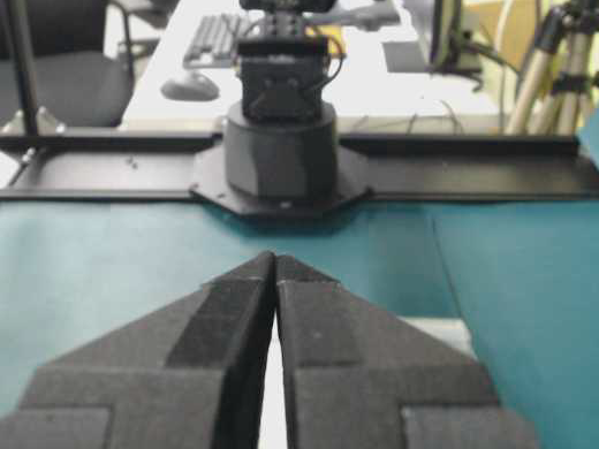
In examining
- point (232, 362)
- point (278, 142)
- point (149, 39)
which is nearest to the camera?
point (232, 362)

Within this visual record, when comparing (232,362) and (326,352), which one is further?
(232,362)

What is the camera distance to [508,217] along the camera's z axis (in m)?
0.776

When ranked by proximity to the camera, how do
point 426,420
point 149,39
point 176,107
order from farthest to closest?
point 149,39, point 176,107, point 426,420

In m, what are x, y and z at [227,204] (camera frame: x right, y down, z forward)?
(-0.072, -0.020, 0.752)

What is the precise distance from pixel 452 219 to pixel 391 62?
21.72 inches

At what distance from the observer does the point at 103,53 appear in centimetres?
200.0

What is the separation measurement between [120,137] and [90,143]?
0.037 meters

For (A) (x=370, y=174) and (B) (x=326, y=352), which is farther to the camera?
(A) (x=370, y=174)

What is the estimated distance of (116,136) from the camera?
2.990 ft

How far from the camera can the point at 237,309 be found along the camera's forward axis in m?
0.122

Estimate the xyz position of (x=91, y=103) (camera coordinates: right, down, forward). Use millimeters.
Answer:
(-471, -276, 1703)

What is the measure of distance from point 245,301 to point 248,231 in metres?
0.613

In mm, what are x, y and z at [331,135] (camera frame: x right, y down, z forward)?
(32, -89, 755)

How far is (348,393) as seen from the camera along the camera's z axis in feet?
0.263

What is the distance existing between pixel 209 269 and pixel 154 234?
86mm

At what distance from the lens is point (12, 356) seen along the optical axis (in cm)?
57.3

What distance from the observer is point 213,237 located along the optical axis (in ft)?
2.392

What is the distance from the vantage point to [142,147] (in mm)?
912

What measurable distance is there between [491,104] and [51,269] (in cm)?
70.2

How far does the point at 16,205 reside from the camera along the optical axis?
77.8 centimetres

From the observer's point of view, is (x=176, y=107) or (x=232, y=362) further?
(x=176, y=107)

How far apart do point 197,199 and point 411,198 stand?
0.227 meters
